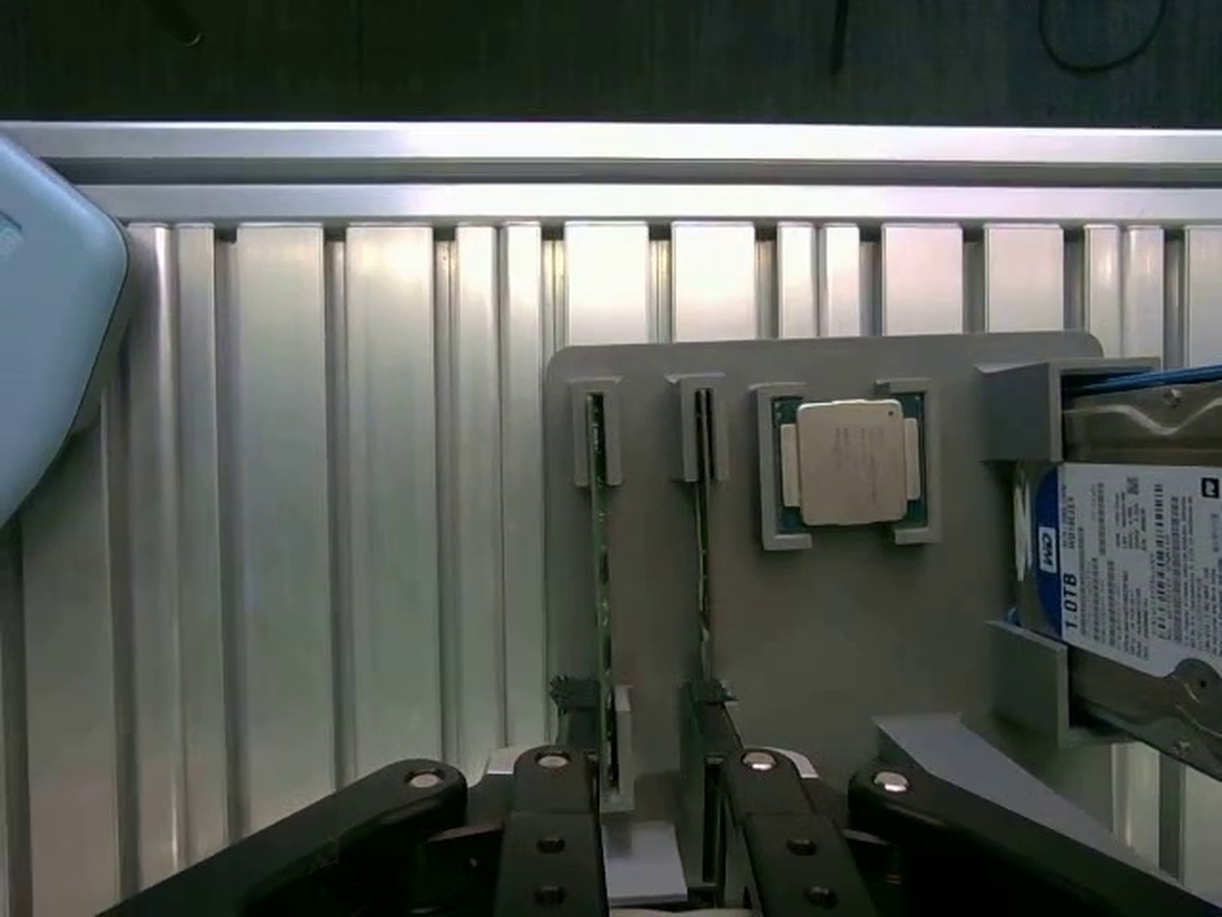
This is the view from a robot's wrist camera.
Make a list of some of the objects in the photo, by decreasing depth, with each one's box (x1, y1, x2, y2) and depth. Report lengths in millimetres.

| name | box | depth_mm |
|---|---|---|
| gray plastic holder | [544, 332, 1100, 818] | 275 |
| gray plastic holder | [876, 378, 943, 546] | 264 |
| gray plastic holder | [752, 382, 813, 550] | 263 |
| CPU processor | [794, 399, 907, 525] | 261 |
| gray plastic holder | [985, 621, 1123, 749] | 257 |
| gray plastic holder | [978, 357, 1161, 462] | 254 |
| gray plastic holder | [569, 378, 622, 487] | 251 |
| gray plastic holder | [670, 373, 729, 483] | 250 |
| green RAM stick | [695, 390, 714, 682] | 245 |
| light blue plastic object | [0, 138, 130, 525] | 236 |

